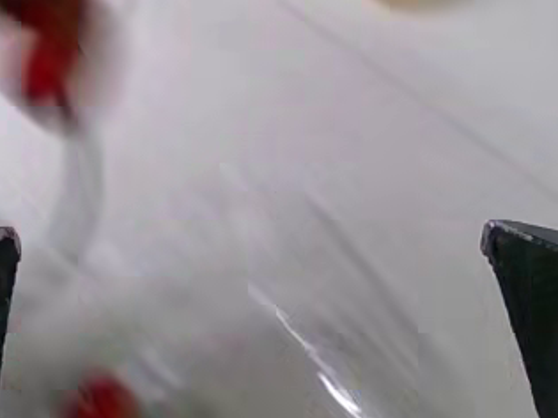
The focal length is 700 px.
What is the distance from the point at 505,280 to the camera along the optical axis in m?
0.10

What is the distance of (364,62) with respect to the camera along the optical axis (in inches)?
19.08

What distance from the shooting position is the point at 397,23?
0.51 m

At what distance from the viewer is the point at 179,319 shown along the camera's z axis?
1.155ft

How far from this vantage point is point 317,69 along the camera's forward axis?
48.6 centimetres

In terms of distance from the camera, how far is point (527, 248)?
3.84 inches

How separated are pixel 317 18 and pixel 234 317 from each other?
274mm

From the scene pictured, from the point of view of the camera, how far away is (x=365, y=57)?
19.18 inches

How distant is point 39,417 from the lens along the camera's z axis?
0.32 metres

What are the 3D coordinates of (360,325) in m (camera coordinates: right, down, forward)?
(0.037, 0.054, 0.330)

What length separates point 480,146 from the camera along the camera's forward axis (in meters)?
0.41

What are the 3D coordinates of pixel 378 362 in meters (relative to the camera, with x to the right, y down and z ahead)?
(0.043, 0.067, 0.314)

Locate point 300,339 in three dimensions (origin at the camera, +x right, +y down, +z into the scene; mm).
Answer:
(9, 61, 332)

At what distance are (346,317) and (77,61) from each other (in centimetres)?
19.9
